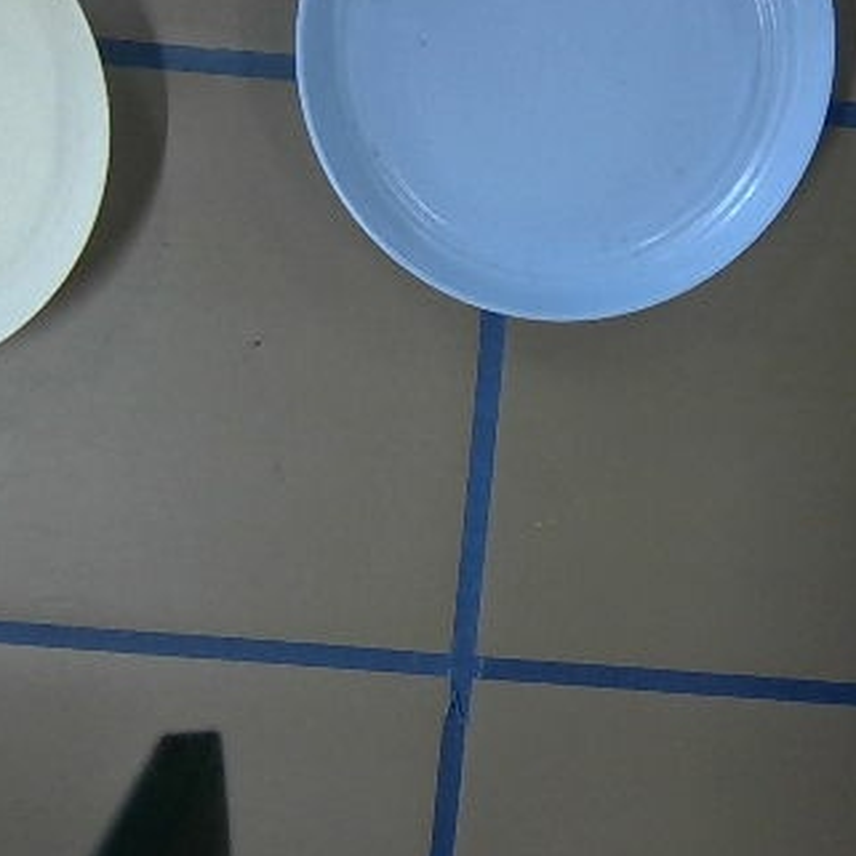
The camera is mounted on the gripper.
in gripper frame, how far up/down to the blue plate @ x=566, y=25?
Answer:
13 cm up.
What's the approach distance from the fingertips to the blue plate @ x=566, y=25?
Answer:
34 cm forward.
